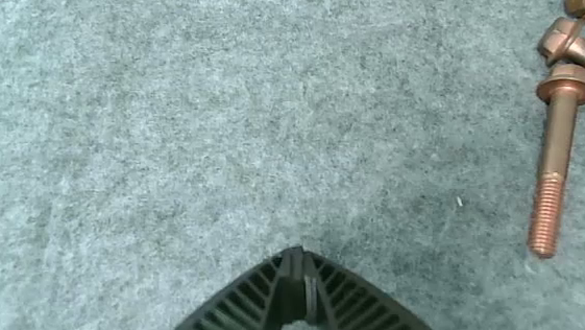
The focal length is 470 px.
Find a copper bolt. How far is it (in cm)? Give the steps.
Position in the image: (568, 87)
Endpoints: (528, 239), (572, 65)
Size in pixels = √((572 − 528)² + (239 − 65)²) = 179 px
Real size ≈ 7.0 cm
Distance = focal length × real size / size in pixels = 470 × 7.0 / 179 = 18.4 cm
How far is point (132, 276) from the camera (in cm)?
16.4
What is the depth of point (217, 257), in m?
0.167
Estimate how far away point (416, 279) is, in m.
0.166
